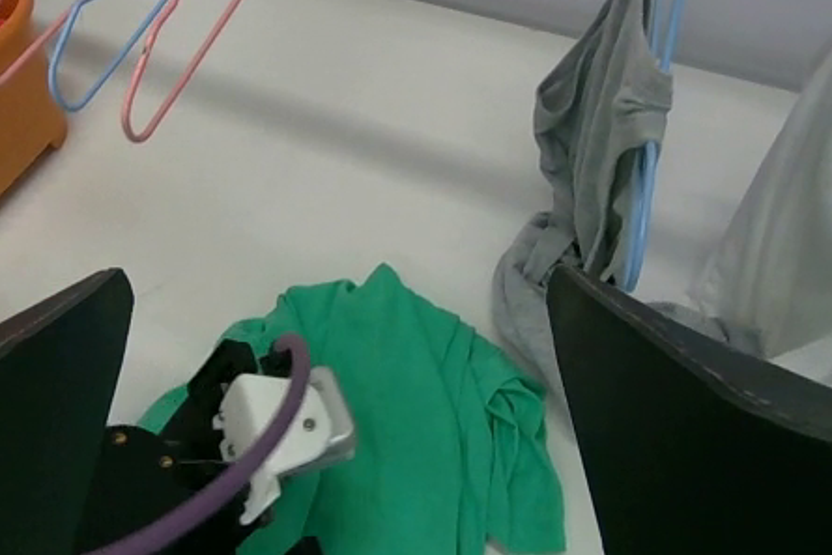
<question>distance left right from fingers to the green garment seen at [449, 471]?</question>
<answer>7.4 centimetres to the right to line up with the green garment seen at [449, 471].</answer>
<question>Must the end effector translate rightward to align with the grey garment seen at [584, 150]?</question>
<answer>Yep</answer>
<question>How far is the green garment seen at [449, 471] in front of your fingers, counting only the gripper's forward direction?</question>
<answer>Roughly 9.1 centimetres ahead of the tips.</answer>
<question>how far is the grey garment seen at [584, 150] in front of gripper along the direction its pointing</question>
<answer>The grey garment seen at [584, 150] is 28.5 centimetres ahead.</answer>
